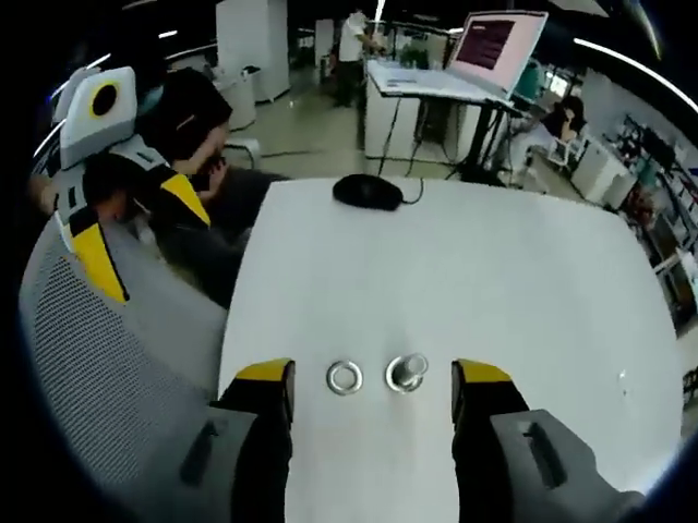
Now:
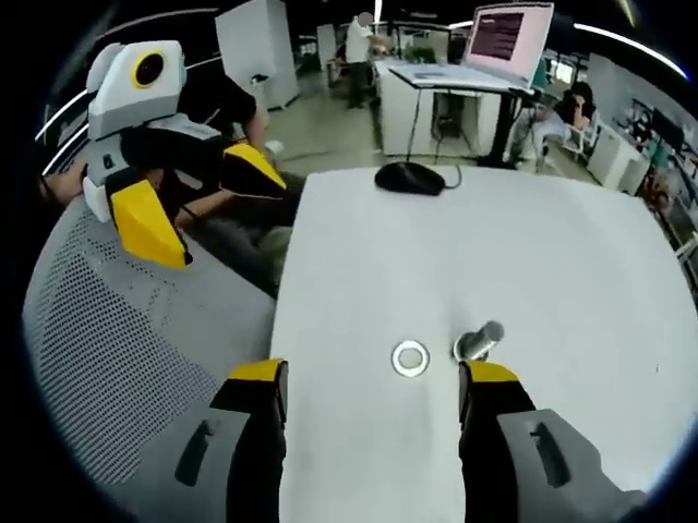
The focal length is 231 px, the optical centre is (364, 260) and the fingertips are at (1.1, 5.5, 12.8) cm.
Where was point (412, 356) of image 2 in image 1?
[346, 375]
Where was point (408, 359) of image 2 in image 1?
[342, 377]
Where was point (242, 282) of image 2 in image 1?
[195, 294]
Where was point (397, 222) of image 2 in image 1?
[348, 238]
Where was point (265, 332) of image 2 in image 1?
[217, 344]
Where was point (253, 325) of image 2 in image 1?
[206, 334]
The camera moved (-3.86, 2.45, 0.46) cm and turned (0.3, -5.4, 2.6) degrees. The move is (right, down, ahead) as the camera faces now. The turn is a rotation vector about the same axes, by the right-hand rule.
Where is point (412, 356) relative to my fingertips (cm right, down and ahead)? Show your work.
In image 1: (346, 375)
Lens distortion: too large to triangulate
Depth by eye ~ 20.4 cm
Right of the camera ~ 4.6 cm
Down from the camera ~ 9.2 cm
Offset = (right, down, depth) - fingertips = (4.6, 9.2, 20.4) - (1.1, 5.5, 12.8) = (3.5, 3.7, 7.6) cm
Would closing now pinch that exact spot? no
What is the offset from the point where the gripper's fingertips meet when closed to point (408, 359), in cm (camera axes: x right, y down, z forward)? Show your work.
In image 1: (342, 377)
Lens distortion: too large to triangulate
Depth by eye ~ 20.3 cm
Right of the camera ~ 4.2 cm
Down from the camera ~ 9.4 cm
Offset = (right, down, depth) - fingertips = (4.2, 9.4, 20.3) - (1.1, 5.5, 12.8) = (3.1, 3.9, 7.5) cm
Would closing now pinch that exact spot? no
